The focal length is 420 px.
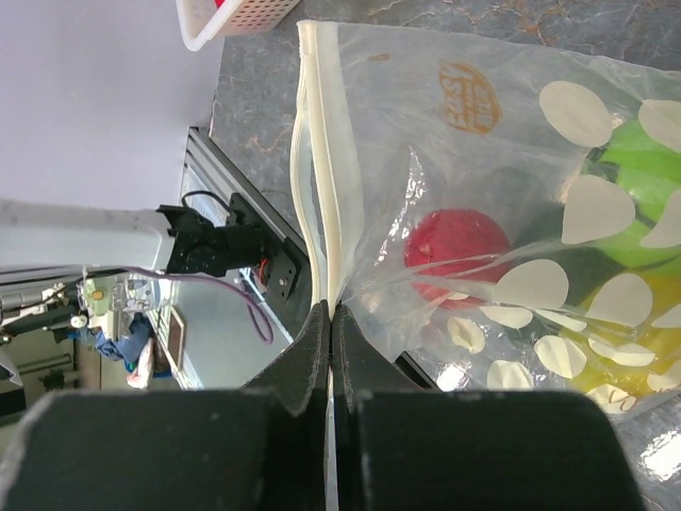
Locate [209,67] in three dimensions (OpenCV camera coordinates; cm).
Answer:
(-23.0, -33.6, 73.5)

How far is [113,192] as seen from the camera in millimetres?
767

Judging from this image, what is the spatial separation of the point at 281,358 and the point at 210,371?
0.81 m

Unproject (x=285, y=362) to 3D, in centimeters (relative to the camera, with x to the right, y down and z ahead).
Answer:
(-1.2, 2.4, 9.3)

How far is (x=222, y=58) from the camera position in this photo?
65.3 cm

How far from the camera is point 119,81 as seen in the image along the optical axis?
2.182 ft

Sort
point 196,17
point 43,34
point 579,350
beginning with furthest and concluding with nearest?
point 43,34
point 196,17
point 579,350

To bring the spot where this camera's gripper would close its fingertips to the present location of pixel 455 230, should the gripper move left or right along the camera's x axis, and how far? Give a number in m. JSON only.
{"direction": "right", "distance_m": 0.076}

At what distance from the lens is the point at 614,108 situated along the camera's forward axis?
25.5cm

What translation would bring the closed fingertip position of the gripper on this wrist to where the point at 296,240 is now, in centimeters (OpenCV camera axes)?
(-5.4, -4.3, 40.5)

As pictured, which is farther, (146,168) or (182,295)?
(182,295)

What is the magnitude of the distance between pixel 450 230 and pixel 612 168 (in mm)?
100

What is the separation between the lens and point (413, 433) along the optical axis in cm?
3.2

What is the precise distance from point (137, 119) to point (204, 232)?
0.34m

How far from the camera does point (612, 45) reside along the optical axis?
0.26m

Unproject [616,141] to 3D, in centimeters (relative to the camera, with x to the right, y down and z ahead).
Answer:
(16.8, -7.0, 24.9)

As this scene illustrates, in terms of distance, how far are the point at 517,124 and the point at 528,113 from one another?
0.01 m

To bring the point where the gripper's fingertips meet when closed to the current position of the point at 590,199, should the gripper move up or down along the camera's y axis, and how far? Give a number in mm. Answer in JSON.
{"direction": "up", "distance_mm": 54}

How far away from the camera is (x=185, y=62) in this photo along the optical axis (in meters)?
0.71

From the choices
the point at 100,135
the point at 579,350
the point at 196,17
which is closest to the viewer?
the point at 579,350

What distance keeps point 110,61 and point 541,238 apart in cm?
68.2

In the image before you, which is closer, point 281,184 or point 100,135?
point 281,184

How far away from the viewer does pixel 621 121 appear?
0.25 metres

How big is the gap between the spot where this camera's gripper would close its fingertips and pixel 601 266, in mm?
176

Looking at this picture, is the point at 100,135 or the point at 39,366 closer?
the point at 100,135

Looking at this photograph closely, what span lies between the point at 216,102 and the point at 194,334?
18.91 inches

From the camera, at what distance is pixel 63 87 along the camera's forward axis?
2.048 ft
